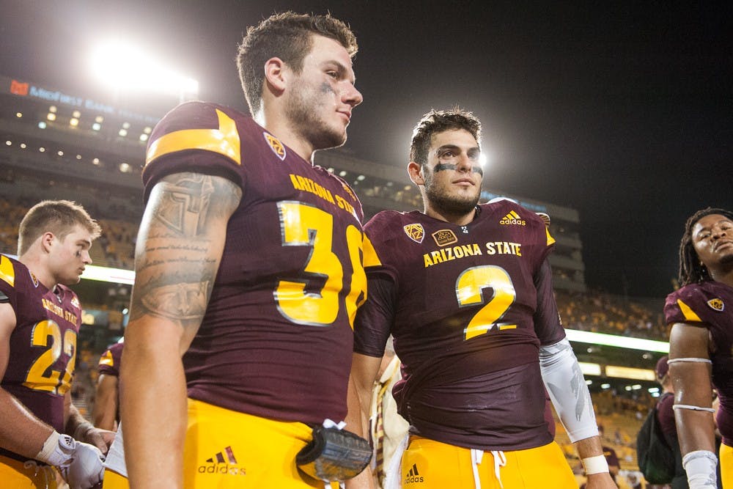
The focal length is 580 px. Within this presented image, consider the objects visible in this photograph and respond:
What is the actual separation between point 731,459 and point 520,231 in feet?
6.54

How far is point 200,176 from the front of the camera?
4.96ft

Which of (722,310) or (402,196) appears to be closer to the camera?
(722,310)

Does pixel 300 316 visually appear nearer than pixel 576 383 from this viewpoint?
Yes

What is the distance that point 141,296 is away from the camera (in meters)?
1.42

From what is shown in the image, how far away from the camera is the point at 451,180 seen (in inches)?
118

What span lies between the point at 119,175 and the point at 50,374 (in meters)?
38.7

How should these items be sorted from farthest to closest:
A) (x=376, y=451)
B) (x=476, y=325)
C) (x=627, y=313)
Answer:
(x=627, y=313)
(x=376, y=451)
(x=476, y=325)

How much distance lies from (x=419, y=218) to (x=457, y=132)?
58cm

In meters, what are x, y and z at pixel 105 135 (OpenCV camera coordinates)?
(-18.24, -7.65, 40.62)

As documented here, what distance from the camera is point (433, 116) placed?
3.29 m

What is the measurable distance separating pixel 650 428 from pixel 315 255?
5.43 metres

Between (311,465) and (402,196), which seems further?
(402,196)

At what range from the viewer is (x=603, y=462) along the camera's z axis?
2.64 metres

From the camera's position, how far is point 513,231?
285 cm

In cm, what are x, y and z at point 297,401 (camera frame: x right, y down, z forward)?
(-18, 42, 154)

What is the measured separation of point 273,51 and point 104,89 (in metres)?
43.2

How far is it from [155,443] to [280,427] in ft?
1.10

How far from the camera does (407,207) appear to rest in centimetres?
4381

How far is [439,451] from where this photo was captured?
2.43 meters

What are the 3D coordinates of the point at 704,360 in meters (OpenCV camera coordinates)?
(2.05, 0.70, 3.52)

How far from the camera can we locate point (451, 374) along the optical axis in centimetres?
253

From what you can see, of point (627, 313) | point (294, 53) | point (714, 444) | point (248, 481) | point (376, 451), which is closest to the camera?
point (248, 481)
